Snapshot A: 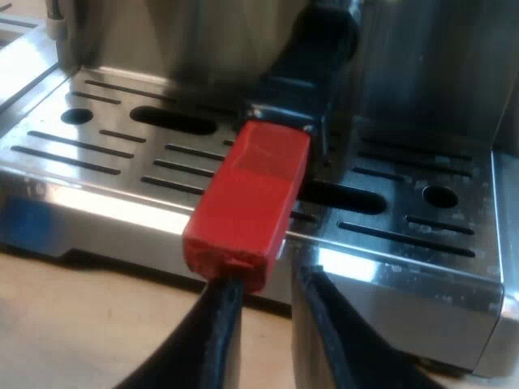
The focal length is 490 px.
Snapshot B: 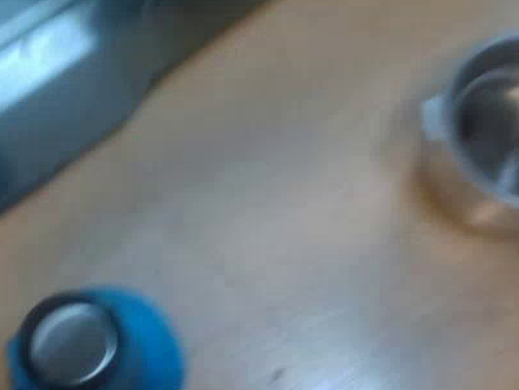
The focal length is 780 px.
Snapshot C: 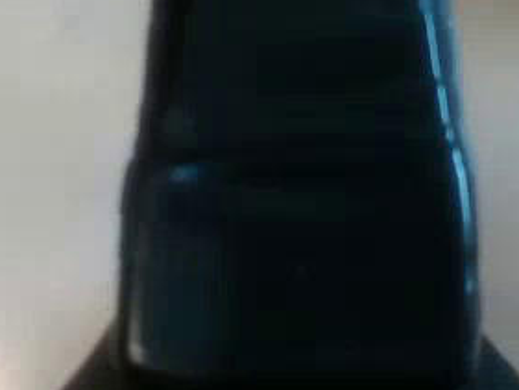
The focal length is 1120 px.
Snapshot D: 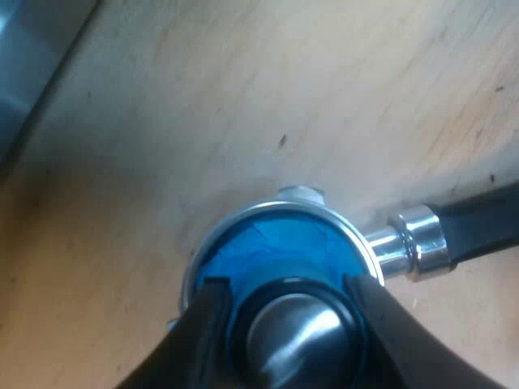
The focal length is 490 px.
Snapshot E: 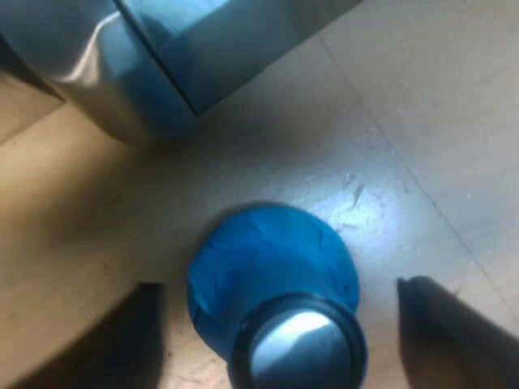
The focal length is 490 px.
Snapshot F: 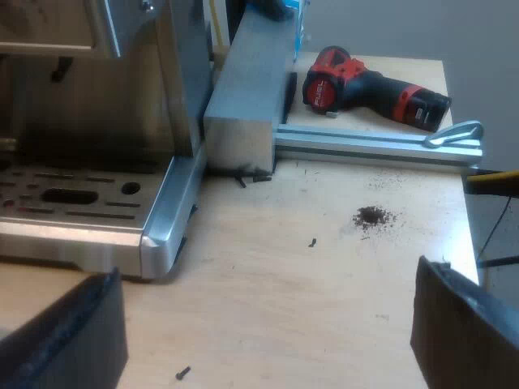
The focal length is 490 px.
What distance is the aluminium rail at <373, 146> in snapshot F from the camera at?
I'd say 0.594m.
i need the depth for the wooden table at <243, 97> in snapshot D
Somewhere near 0.175m.
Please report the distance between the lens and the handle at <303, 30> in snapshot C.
It's about 0.085m away.
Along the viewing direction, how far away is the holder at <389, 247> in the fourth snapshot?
Around 0.160m.
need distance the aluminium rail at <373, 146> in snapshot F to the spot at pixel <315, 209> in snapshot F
They're about 0.110m apart.
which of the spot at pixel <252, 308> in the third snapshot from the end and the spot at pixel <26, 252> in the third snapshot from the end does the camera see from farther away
My answer is the spot at pixel <26, 252> in the third snapshot from the end.
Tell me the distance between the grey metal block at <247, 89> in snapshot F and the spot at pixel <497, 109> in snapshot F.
Estimated: 1.090m.
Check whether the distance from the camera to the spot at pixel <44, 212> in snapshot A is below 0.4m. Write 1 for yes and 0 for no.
1
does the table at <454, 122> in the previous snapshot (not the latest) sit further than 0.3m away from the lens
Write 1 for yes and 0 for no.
0
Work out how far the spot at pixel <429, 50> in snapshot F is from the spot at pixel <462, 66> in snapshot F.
My estimate is 0.101m.
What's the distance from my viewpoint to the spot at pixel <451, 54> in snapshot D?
Somewhere near 0.189m.
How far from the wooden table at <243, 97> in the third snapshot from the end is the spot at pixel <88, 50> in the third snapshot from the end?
approx 0.054m
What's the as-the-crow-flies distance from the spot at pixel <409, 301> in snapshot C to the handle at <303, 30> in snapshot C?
That's roughly 0.022m.
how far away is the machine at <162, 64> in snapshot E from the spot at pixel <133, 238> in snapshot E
About 0.061m apart.
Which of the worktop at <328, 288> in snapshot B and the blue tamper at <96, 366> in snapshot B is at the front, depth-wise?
The blue tamper is nearer the lens.
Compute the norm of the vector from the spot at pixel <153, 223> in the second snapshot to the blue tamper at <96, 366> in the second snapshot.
About 0.087m.
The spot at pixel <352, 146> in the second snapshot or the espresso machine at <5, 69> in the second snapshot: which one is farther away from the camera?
Farther: the spot at pixel <352, 146> in the second snapshot
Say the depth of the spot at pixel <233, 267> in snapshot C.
Somewhere near 0.083m.
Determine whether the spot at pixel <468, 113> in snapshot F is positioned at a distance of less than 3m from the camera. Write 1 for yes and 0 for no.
1
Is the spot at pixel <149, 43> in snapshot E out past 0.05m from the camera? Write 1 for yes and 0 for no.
1
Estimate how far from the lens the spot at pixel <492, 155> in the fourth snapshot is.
It's about 0.193m away.
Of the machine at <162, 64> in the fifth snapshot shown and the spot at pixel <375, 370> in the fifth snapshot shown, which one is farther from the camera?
The spot at pixel <375, 370> in the fifth snapshot shown, I'd say.
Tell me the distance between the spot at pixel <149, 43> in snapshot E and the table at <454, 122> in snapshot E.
The distance is about 0.100m.
